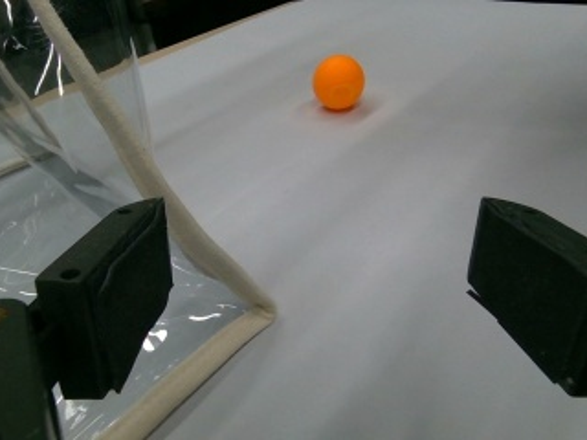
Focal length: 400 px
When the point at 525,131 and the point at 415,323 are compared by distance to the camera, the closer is the point at 415,323.
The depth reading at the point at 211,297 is 187mm.
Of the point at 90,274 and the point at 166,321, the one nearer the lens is the point at 90,274.
